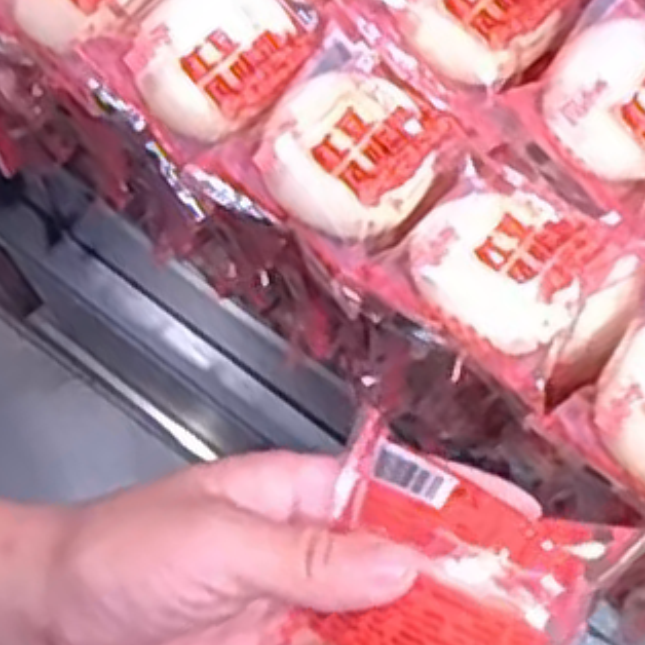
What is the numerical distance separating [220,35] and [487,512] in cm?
18.2

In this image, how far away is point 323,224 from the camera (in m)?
0.442

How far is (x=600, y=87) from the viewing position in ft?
1.466

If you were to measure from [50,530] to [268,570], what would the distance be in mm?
70

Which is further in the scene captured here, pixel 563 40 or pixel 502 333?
pixel 563 40

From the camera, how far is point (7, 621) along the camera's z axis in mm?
393

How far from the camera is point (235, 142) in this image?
44.7 centimetres

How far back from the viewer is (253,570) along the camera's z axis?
37.2 cm

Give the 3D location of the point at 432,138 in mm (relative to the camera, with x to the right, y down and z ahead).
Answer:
(37, -62, 434)

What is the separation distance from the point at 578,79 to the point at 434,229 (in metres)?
0.078

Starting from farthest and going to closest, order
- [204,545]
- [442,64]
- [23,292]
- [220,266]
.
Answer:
[23,292]
[220,266]
[442,64]
[204,545]

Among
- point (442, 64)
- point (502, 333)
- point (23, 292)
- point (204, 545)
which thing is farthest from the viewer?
point (23, 292)

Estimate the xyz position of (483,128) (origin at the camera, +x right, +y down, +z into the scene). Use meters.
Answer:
(0.057, -0.069, 0.462)

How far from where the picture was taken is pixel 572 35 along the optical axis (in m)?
0.469

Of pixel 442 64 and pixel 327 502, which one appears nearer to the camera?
pixel 327 502

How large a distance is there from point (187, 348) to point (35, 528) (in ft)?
1.379

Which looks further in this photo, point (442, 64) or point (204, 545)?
point (442, 64)

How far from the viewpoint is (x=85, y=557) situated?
14.97 inches

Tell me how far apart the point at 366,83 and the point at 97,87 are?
9.8 centimetres

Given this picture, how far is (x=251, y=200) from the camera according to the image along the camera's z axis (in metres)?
0.443

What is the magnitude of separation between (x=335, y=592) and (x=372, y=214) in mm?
127

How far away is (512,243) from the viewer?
42.5 centimetres

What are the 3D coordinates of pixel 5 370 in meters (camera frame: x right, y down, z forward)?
(-0.391, 0.060, 1.582)
